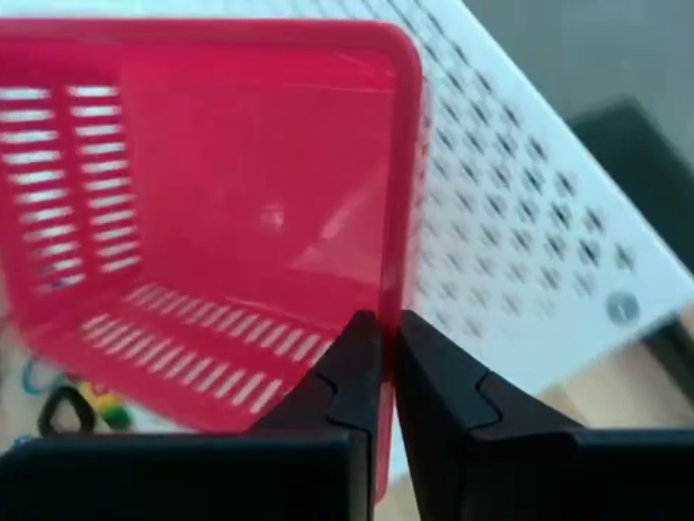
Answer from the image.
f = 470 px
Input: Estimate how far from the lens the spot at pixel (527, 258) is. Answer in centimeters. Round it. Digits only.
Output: 17
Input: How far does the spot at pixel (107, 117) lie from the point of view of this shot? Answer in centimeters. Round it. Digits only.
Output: 17
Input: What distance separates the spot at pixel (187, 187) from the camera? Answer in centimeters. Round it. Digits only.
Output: 18
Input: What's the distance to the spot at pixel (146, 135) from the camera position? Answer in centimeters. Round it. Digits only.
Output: 17
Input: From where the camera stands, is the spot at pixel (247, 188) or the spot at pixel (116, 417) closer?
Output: spot at pixel (247, 188)
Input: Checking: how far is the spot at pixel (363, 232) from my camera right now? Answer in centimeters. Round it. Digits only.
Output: 16
